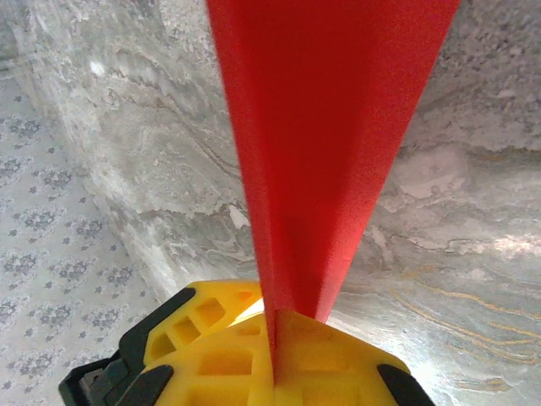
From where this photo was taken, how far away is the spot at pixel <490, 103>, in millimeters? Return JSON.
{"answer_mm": 81}

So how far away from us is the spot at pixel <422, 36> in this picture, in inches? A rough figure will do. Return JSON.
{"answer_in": 3}

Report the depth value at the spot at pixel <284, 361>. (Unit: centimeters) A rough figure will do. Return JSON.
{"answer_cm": 6}

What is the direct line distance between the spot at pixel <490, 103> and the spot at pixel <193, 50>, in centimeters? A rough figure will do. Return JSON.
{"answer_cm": 13}

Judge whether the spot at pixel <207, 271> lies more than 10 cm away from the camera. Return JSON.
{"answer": true}

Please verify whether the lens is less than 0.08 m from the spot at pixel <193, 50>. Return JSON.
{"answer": false}

